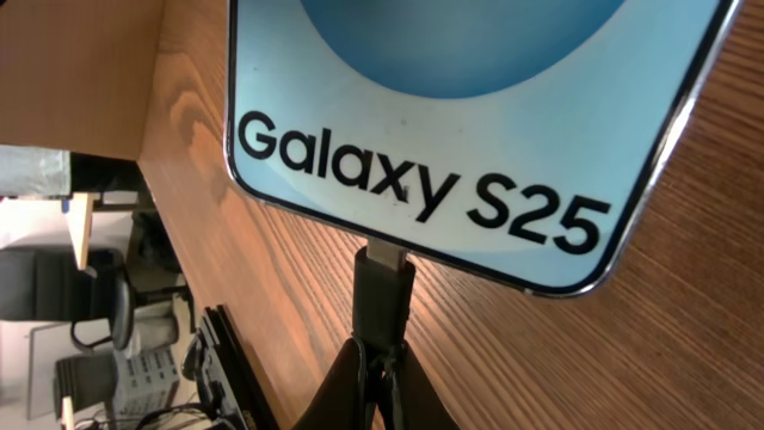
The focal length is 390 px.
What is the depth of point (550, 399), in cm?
17.2
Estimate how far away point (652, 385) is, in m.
0.145
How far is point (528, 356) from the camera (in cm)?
17.9
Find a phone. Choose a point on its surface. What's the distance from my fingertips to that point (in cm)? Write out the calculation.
Where the fingertips would meet: pixel (377, 356), depth ~ 9.5 cm
Phone: pixel (460, 126), depth ~ 5.8 cm
Ahead = object depth - fingertip depth = 5.8 - 9.5 = -3.7 cm
Right of the fingertips ~ 1.2 cm
Down from the fingertips ~ -4.8 cm
Straight-line distance = sqrt(ahead**2 + right**2 + down**2) = sqrt((-3.7)**2 + 1.2**2 + (-4.8)**2) = 6.2 cm
